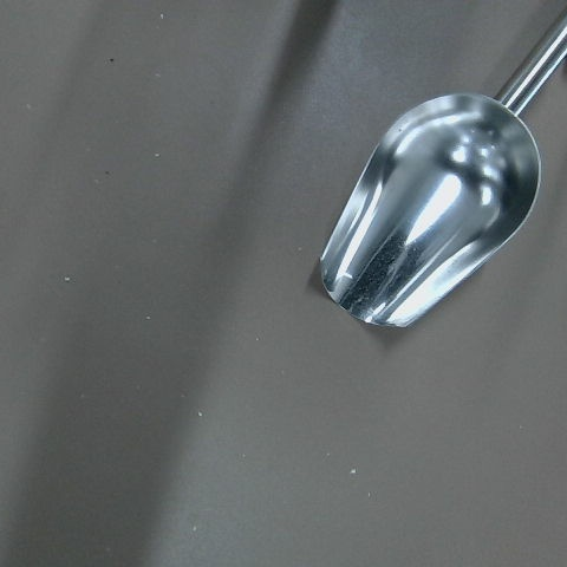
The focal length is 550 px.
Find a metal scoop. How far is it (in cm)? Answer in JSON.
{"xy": [445, 189], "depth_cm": 33.0}
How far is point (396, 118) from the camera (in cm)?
35.7
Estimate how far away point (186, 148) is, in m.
0.347
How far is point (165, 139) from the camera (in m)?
0.347
